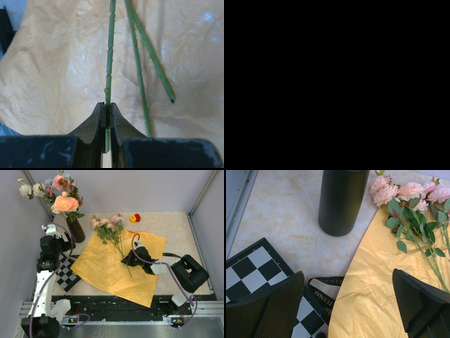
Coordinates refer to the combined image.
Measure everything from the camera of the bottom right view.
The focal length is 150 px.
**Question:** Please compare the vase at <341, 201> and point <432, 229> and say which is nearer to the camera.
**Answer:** vase at <341, 201>

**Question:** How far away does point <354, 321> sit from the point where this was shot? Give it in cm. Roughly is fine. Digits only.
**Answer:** 31

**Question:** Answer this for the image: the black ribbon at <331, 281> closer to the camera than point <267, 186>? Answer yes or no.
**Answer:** yes

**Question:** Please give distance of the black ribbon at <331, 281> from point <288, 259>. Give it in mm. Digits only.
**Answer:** 118

